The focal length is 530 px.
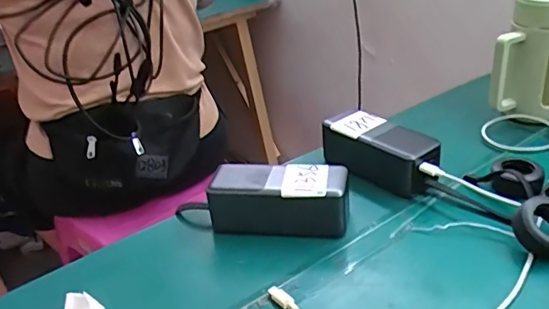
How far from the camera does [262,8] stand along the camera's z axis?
4.224 feet

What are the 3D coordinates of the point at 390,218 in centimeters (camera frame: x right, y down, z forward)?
(11.0, 6.1, 49.7)

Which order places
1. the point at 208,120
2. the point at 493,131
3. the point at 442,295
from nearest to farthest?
the point at 442,295 → the point at 493,131 → the point at 208,120

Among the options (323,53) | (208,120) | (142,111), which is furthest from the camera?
(323,53)

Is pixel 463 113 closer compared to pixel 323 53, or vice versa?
pixel 463 113

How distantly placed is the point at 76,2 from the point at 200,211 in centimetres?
28.5

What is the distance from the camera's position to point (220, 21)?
1.153 metres

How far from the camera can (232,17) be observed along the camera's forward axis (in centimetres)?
118.7

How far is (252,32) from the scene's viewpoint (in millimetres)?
1360

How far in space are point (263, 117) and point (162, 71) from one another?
0.834 metres

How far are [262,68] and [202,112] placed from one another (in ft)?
2.058

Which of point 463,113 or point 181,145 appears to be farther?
point 181,145

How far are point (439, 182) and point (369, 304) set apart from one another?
18.2cm

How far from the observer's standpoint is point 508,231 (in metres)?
0.448

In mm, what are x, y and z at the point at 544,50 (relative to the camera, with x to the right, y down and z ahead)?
(312, -120, 602)

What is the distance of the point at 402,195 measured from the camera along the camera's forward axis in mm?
532

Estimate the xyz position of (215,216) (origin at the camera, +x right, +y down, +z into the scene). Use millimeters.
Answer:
(-56, 59, 502)

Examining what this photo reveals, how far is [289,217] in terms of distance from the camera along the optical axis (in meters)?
0.484

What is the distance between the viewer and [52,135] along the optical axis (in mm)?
832

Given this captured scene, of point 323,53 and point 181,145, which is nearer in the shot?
point 181,145

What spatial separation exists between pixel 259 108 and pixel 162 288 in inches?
46.29

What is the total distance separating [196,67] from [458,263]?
590 mm

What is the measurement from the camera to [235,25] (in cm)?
127.0
